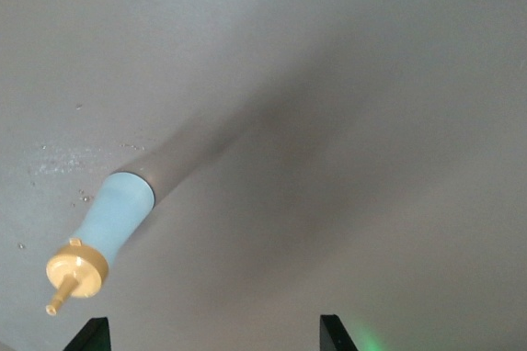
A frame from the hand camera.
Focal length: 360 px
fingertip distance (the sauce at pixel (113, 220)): 9.1 inches.
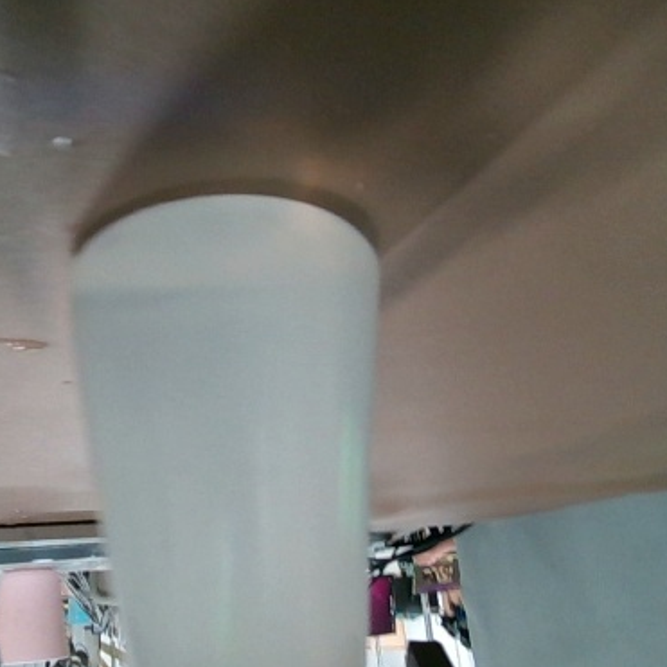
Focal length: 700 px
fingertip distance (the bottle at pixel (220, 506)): 1.9 inches.
